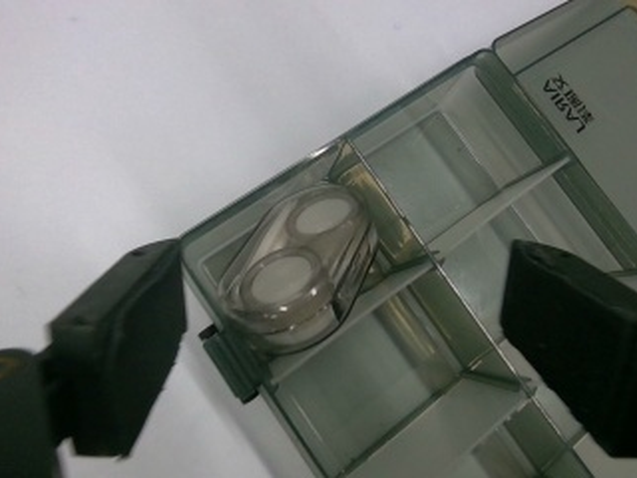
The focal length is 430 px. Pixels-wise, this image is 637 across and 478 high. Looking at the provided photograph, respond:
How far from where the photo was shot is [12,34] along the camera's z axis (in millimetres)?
169

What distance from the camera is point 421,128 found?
0.188 metres

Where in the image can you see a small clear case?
[301, 269]

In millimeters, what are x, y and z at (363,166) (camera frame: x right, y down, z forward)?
(14, -23, 138)

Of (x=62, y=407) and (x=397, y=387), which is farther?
(x=397, y=387)

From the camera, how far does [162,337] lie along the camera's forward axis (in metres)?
0.082

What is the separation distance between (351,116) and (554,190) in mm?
91

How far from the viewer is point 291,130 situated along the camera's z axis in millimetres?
180

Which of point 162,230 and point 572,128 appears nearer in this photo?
point 162,230

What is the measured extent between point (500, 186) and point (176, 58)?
0.484 feet

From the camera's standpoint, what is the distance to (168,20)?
18.1cm

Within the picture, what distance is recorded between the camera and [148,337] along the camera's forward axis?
0.249 feet

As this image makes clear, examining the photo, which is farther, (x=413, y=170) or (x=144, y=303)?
(x=413, y=170)

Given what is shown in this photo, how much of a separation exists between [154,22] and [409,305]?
0.518 feet

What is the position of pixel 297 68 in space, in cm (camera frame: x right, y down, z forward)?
(-0.9, -7.4, 18.6)

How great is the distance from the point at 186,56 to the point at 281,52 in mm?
40

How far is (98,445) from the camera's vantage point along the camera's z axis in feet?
0.209

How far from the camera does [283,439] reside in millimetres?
157

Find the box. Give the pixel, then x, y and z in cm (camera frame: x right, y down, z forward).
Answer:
(472,170), at (6.6, -3.0, 18.8)
